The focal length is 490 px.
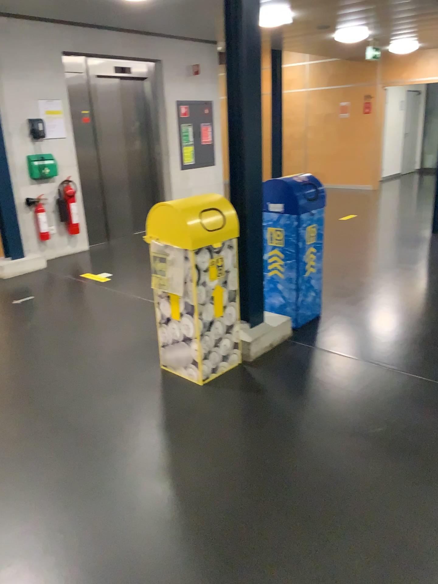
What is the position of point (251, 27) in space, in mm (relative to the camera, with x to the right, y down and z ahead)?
(192, -1509, 2838)

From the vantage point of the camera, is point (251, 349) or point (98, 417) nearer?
point (98, 417)

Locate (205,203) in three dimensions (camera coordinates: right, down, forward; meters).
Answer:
(-0.07, -0.46, 2.71)

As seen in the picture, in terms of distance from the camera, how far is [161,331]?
2947 millimetres

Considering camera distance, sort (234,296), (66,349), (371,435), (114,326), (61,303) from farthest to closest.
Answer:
(61,303)
(114,326)
(66,349)
(234,296)
(371,435)

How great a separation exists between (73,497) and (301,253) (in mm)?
2155

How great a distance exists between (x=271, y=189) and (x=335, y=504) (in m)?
2.14

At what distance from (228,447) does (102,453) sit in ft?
1.93

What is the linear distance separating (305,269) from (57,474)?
2.05 meters

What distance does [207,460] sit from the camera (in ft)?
7.21

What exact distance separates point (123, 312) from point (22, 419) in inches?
60.3

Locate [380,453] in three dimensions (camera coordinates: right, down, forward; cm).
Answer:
(73, 76, 219)

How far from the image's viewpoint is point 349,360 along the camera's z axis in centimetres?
304

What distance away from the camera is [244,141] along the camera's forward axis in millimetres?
2998

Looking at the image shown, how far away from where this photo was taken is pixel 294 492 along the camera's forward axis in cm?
198

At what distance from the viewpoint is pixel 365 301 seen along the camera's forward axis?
3.99m

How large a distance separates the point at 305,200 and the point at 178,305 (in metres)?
1.20

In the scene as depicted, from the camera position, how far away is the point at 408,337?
331 cm

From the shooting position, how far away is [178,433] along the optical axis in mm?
2404

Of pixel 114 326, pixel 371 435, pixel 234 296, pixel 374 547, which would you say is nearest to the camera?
pixel 374 547

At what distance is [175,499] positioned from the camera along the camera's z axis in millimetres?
1979

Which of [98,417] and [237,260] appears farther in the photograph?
[237,260]

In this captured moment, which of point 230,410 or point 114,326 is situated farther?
point 114,326
